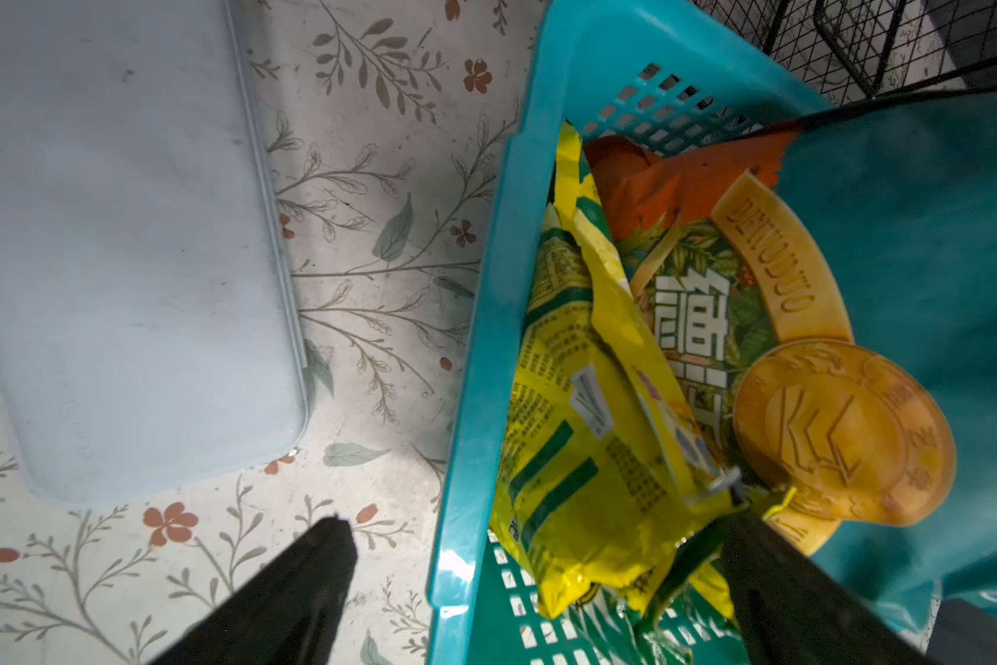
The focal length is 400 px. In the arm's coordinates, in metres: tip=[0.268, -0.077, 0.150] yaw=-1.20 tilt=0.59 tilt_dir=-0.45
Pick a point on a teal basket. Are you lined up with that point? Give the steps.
Teal basket: at (645, 70)
Where the gripper would land: (487, 474)
Gap right in the image ≈ 0.075 m
Gap up in the image ≈ 0.135 m
Image right, in the arm's axes = (cos(yaw), sin(yaw)) = (cos(-1.20), sin(-1.20)) = (0.362, -0.932)
Image up, in the arm's axes = (-sin(yaw), cos(yaw)) = (0.932, 0.362)
Move = gap right · image right + gap up · image up = 0.075 · (0.362, -0.932) + 0.135 · (0.932, 0.362) = (0.153, -0.021) m
New position = tip + move = (0.268, -0.077) + (0.153, -0.021) = (0.421, -0.098) m
Length of the move = √(0.153² + (-0.021)²) = 0.154 m
Lined up (within 0.02 m)? 0.154 ≥ 0.02, so no
